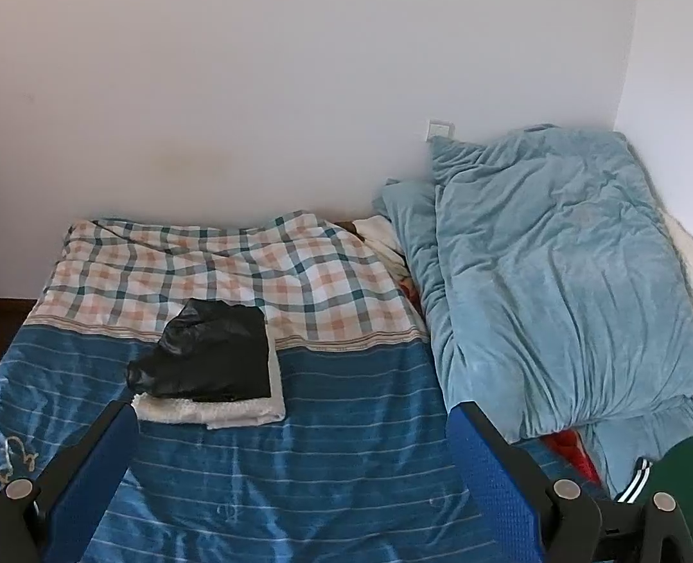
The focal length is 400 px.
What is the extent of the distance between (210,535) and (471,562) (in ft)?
1.586

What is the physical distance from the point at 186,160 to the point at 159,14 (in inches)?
19.53

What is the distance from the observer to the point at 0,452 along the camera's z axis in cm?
53.2

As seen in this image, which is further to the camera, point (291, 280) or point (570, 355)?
point (291, 280)

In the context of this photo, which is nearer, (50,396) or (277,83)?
(50,396)

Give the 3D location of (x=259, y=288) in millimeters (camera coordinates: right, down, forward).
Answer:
(-242, 22, 1085)

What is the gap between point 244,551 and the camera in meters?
0.551

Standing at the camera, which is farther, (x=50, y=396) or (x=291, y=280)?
(x=291, y=280)

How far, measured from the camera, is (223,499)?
0.626 metres

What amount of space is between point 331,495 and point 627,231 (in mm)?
1051

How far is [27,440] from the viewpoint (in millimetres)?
586

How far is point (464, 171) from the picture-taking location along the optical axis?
3.894 feet

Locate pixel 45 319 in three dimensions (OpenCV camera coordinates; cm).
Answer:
(-81.6, 10.3, 84.8)

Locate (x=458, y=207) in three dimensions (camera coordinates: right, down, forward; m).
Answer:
(0.333, -0.217, 1.123)

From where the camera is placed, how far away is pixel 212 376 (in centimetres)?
72.9

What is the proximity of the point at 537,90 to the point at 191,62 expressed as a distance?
3.665 ft

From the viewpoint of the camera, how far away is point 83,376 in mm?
755

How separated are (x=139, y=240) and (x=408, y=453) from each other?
3.421ft

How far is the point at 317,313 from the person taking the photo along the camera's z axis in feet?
3.372

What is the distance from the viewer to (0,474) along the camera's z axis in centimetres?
49.8

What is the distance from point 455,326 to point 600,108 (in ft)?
3.529
